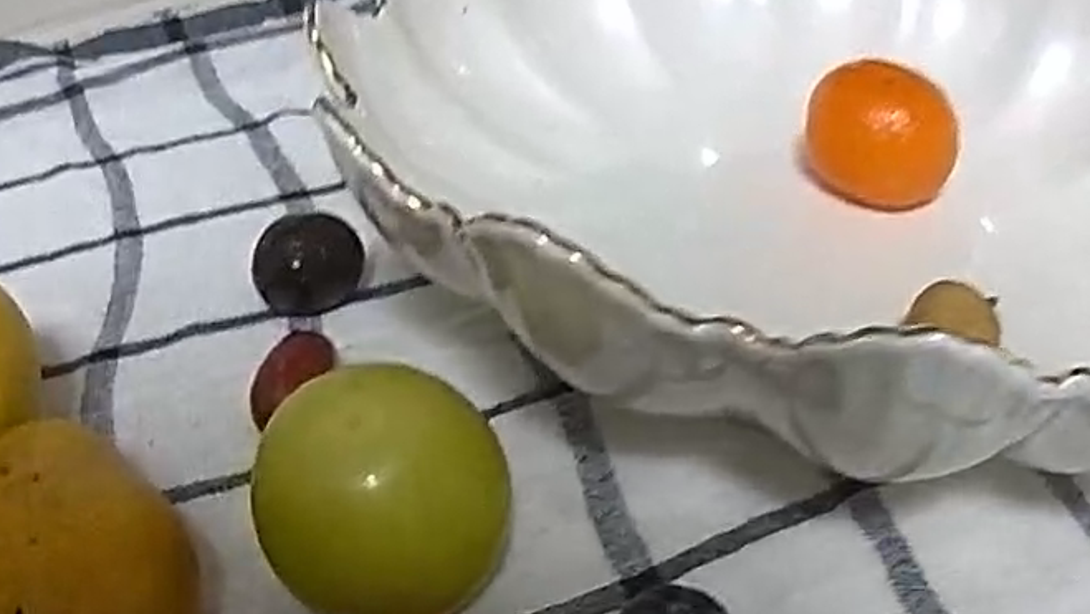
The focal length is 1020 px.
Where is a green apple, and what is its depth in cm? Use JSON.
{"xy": [381, 497], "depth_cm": 17.0}
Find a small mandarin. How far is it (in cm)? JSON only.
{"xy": [882, 134], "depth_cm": 25.4}
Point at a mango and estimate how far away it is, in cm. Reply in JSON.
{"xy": [63, 565], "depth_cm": 16.3}
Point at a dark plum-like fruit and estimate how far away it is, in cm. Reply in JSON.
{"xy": [305, 260], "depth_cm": 25.6}
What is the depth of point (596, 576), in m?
0.197
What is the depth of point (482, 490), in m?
0.176
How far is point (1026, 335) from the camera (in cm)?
23.0
